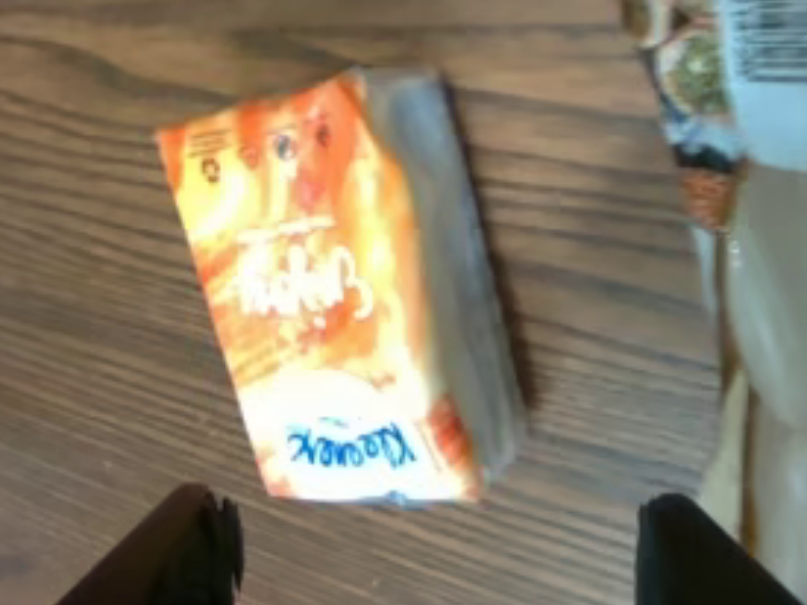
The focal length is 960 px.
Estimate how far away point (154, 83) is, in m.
0.208
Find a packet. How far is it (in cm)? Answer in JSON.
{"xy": [321, 174], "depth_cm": 16.0}
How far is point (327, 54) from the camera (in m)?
0.185
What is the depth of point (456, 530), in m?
0.203
